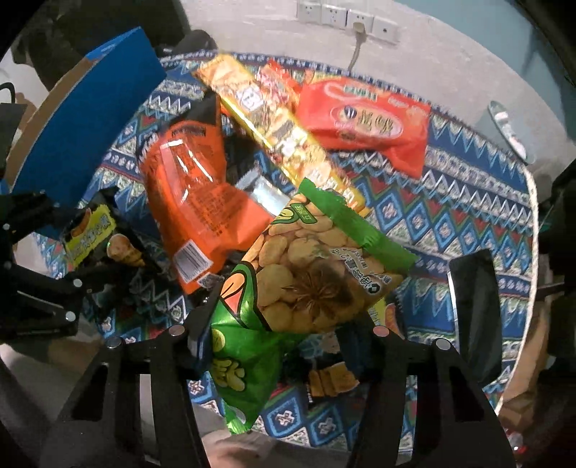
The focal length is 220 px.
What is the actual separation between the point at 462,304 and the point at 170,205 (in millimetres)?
271

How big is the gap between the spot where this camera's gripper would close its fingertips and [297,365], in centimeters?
6.4

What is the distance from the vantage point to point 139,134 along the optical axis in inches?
8.55

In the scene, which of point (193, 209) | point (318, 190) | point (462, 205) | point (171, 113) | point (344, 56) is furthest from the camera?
point (344, 56)

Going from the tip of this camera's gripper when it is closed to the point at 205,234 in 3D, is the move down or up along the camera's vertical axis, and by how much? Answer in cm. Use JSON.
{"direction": "up", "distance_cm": 3.5}

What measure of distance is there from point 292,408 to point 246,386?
9.2 centimetres

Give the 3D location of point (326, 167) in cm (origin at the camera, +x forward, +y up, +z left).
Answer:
(17.4, 5.3, -3.9)

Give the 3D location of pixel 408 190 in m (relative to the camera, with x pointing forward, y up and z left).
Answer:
(0.201, 0.044, -0.134)

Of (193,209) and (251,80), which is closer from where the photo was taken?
(193,209)

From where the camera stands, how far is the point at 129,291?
0.565ft

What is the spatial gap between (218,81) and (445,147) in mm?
263

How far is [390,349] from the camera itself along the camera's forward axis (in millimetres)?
63

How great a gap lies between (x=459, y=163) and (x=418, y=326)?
198 millimetres

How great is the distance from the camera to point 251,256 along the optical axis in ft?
0.29

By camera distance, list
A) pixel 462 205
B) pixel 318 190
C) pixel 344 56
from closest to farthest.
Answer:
pixel 318 190, pixel 462 205, pixel 344 56

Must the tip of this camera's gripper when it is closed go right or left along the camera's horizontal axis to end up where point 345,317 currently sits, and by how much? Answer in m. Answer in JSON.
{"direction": "right", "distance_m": 0.023}

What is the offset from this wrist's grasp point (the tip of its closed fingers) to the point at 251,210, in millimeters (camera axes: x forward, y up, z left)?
(17, 51, 19)

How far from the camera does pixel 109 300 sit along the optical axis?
0.502 feet

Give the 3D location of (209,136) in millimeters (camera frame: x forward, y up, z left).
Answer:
(152, 73, 53)

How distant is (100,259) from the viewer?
0.13 meters

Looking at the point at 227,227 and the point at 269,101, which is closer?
the point at 227,227

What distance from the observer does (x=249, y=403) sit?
0.264ft

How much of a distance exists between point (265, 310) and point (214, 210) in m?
0.08

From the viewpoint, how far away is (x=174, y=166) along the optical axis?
133 mm

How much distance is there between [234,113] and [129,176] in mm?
144

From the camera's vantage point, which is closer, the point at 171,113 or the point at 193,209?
the point at 193,209

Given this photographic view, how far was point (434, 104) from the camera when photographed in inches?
7.87
